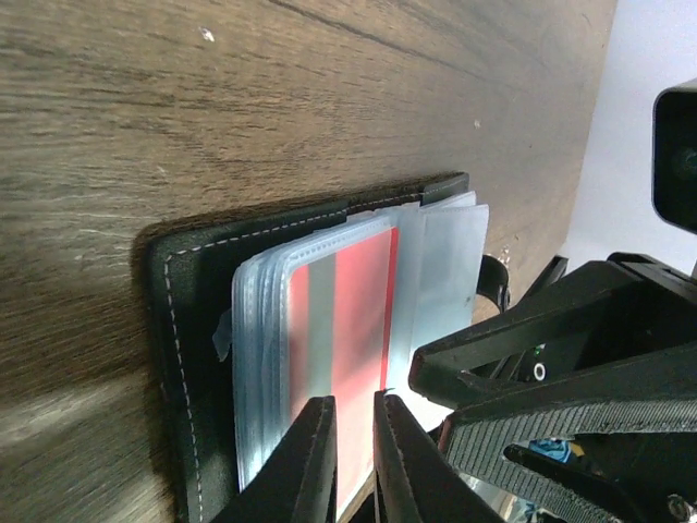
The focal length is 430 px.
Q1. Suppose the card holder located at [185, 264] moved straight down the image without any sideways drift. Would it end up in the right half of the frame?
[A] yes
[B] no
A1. B

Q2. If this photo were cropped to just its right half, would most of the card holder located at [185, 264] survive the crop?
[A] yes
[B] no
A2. B

